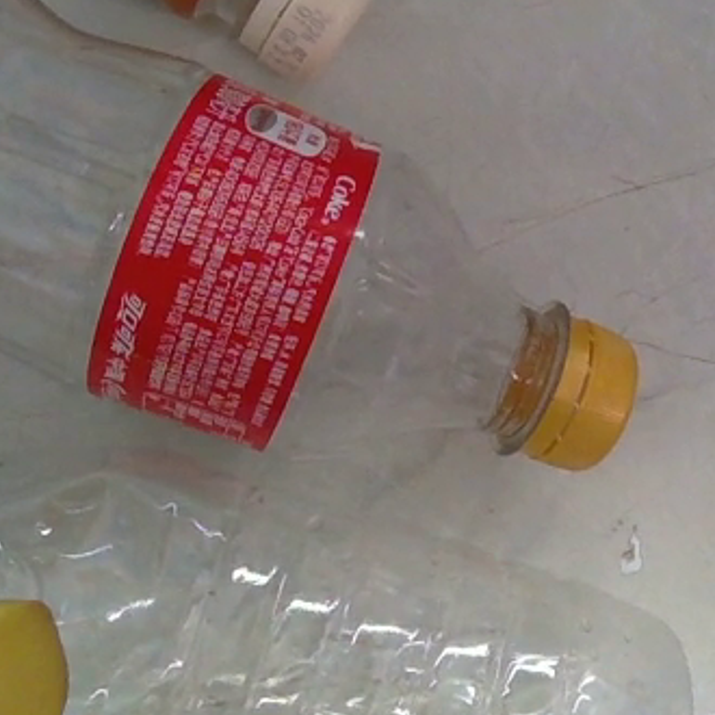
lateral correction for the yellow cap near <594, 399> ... right
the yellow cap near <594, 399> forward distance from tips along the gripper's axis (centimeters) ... 7.0
